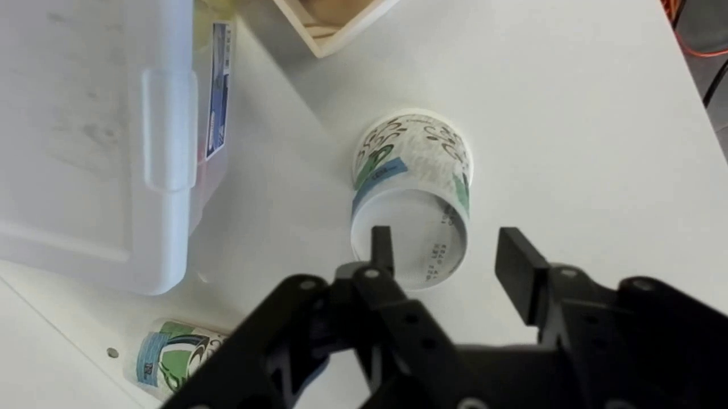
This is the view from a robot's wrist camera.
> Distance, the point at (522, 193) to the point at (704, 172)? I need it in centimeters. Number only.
12.4
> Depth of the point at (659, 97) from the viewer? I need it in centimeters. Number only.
28.2
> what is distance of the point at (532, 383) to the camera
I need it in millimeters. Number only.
86
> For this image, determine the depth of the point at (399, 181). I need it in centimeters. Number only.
20.1
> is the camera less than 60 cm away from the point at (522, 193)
Yep
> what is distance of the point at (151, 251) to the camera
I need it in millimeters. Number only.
232
